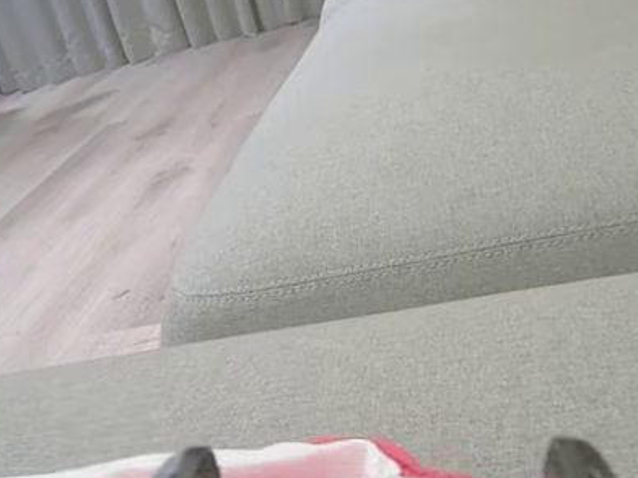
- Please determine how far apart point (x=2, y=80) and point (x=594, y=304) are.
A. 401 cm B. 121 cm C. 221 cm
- A. 401 cm
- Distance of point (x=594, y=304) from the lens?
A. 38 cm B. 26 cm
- A. 38 cm
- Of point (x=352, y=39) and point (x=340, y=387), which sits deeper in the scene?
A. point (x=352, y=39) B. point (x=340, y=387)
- A. point (x=352, y=39)
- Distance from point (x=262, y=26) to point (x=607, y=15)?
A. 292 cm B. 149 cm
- A. 292 cm
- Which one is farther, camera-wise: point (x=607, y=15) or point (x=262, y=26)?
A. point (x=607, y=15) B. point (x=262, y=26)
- B. point (x=262, y=26)
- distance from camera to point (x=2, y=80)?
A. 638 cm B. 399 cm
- B. 399 cm
